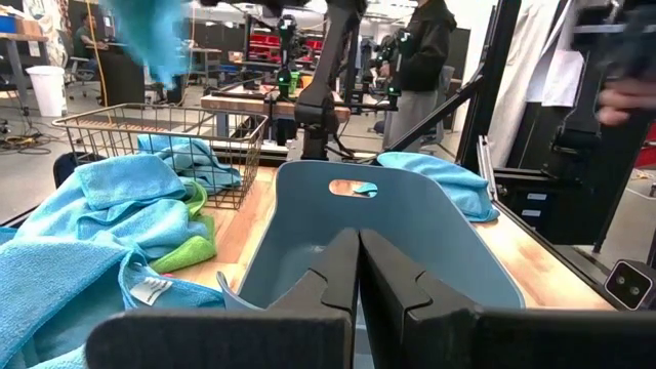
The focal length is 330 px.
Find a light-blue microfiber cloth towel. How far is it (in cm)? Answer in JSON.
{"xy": [463, 185], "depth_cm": 61.8}
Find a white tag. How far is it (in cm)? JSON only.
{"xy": [147, 291], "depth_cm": 27.4}
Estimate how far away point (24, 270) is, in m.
0.258
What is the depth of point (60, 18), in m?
4.643
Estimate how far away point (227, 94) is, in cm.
190.5
